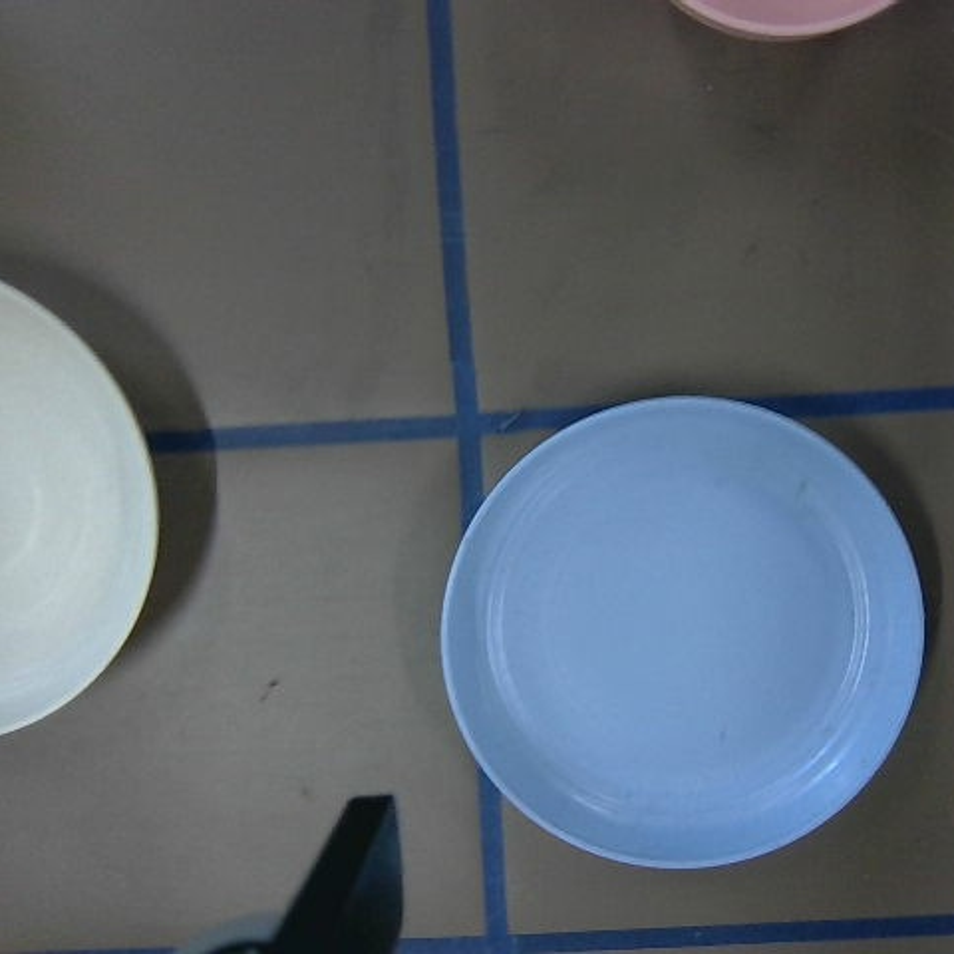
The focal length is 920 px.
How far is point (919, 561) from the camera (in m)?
0.41
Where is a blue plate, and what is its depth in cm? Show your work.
Location: (684, 617)
Opposite edges: (444, 633), (923, 633)
Span in the image = 923 - 444 = 479 px
Actual span ≈ 20.3 cm
Depth = focal length × actual span / span in the image = 920 × 20.3 / 479 = 39.0 cm
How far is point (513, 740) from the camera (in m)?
0.40
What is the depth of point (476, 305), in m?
0.39
